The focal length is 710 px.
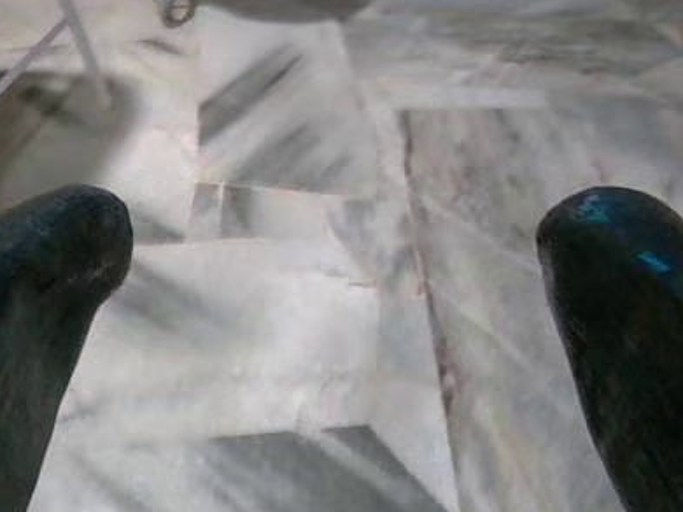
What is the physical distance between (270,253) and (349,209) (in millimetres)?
156

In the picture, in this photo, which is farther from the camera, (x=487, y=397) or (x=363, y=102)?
(x=363, y=102)

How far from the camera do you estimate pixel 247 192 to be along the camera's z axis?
3.671 feet

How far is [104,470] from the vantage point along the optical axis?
2.679ft

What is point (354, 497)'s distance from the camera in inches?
33.18

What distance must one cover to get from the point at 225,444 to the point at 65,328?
811 millimetres

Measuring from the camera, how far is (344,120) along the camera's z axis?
1.26 meters

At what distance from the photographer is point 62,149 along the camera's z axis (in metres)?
1.13

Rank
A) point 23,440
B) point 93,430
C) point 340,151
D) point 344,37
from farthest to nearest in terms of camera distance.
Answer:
point 344,37 > point 340,151 > point 93,430 > point 23,440

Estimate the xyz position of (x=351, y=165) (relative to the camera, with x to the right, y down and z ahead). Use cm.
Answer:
(1.5, -15.1, 118.6)

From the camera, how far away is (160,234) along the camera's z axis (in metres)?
1.04

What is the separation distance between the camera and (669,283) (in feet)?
0.26

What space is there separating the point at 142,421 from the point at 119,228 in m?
0.81

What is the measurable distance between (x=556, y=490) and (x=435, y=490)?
0.470 feet

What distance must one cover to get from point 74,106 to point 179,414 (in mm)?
630

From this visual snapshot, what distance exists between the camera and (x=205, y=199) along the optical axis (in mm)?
1097

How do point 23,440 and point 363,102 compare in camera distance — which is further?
point 363,102

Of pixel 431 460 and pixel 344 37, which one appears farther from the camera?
pixel 344 37

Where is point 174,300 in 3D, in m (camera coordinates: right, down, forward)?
(-0.231, 0.062, 0.971)

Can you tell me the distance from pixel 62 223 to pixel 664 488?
0.234 ft

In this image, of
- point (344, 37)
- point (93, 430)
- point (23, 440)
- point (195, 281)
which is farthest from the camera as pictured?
point (344, 37)

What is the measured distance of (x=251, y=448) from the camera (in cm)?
86.0

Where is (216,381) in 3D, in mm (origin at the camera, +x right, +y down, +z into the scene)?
(-160, 158, 904)
